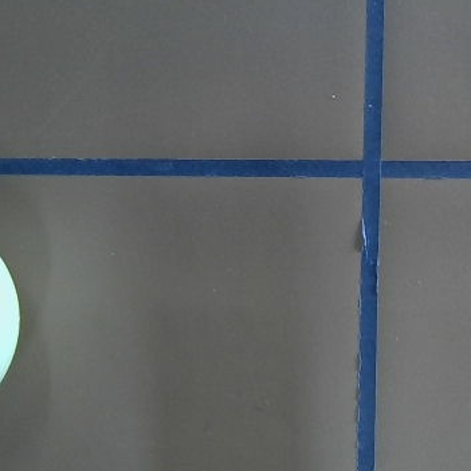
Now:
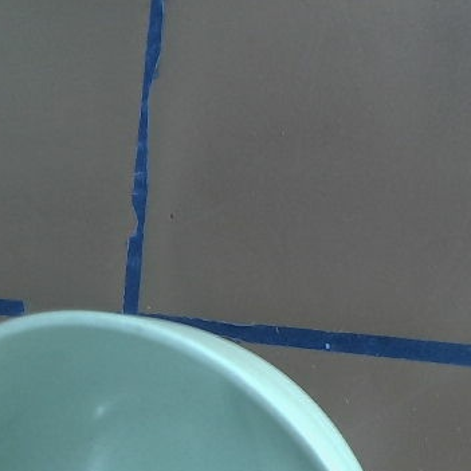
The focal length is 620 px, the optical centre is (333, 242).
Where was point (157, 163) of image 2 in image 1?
out of view
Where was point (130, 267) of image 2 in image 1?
out of view
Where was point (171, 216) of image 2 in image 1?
out of view
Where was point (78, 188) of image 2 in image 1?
out of view
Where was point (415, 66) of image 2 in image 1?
out of view
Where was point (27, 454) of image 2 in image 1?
out of view
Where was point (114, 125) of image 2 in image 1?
out of view
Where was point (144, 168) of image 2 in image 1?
out of view
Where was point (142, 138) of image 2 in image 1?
out of view
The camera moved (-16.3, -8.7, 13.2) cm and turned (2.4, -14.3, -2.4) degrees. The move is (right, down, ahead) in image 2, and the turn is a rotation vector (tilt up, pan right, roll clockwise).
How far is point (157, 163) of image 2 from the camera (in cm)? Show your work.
In image 1: out of view, so can't triangulate
Depth by eye ≈ 33.7 cm
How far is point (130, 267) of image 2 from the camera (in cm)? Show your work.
In image 1: out of view, so can't triangulate
Depth by eye ≈ 33.9 cm
